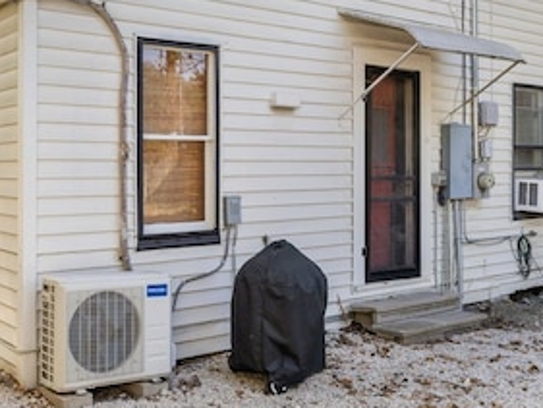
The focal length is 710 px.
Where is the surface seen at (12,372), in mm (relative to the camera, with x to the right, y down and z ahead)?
(-1725, 1108, 4694)

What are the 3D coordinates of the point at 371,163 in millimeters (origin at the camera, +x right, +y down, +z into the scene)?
(912, -388, 6599)

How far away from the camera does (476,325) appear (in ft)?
21.8

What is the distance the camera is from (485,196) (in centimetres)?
763

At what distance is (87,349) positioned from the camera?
4.28 metres

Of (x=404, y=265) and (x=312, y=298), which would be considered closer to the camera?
(x=312, y=298)

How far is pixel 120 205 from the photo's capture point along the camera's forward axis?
4.78m

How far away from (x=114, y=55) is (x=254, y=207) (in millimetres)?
1652

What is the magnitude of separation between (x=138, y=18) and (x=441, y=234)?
3.87m

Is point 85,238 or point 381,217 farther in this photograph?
point 381,217

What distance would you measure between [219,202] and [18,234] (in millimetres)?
1523

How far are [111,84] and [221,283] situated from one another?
171 cm

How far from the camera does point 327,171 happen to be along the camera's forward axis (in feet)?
19.9

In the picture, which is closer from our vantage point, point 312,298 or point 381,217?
point 312,298

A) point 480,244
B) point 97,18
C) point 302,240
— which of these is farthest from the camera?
point 480,244

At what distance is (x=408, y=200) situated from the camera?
273 inches

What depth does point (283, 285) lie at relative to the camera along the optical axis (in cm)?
458

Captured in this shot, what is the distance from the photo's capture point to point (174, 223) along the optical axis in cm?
519

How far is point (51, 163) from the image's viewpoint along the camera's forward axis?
4.45 meters

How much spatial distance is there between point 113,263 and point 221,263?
35.4 inches

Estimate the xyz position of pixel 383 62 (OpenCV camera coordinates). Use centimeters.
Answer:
(102, -131, 650)

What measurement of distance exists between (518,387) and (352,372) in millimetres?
1083

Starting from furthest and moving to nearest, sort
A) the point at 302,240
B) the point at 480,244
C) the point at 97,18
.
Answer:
the point at 480,244, the point at 302,240, the point at 97,18
